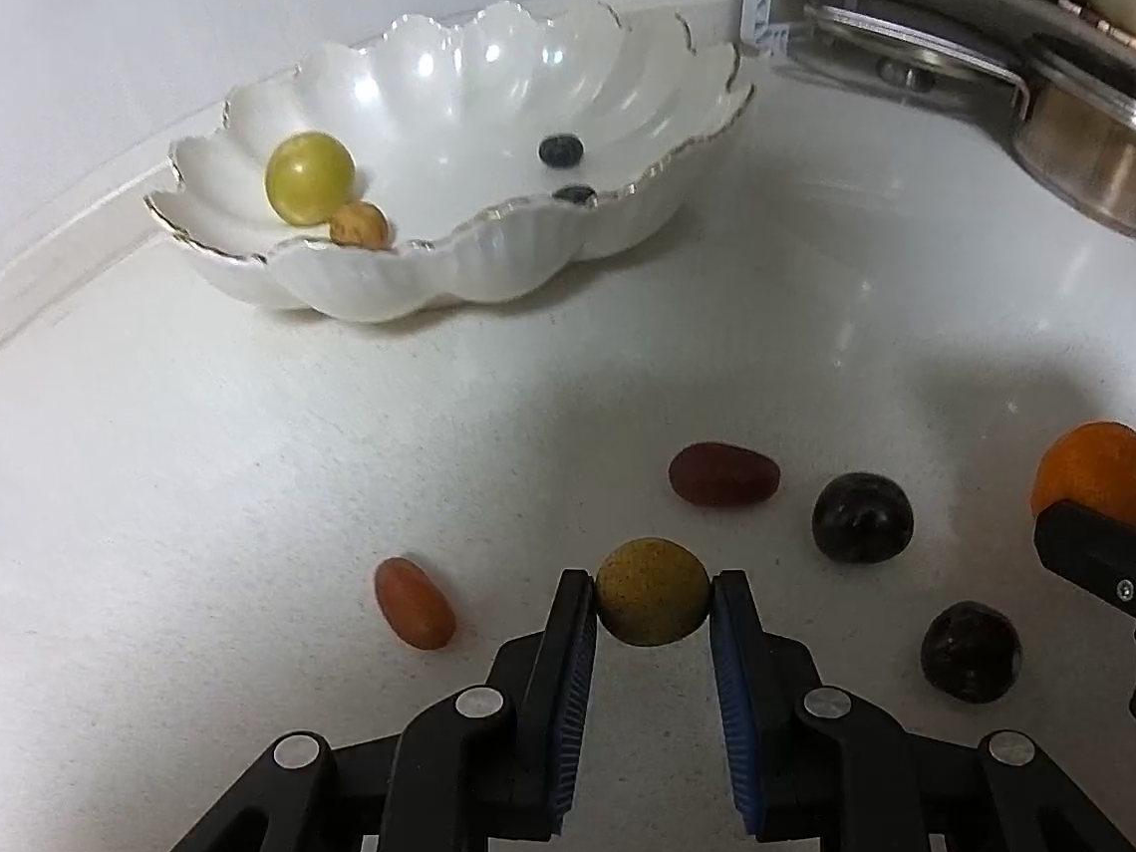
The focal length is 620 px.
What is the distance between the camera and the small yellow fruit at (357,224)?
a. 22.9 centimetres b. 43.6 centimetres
a

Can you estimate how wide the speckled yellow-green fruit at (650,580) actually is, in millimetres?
22 millimetres

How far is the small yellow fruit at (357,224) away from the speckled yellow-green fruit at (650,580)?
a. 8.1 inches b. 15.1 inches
a

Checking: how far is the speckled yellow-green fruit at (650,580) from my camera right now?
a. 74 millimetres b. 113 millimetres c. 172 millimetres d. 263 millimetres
b

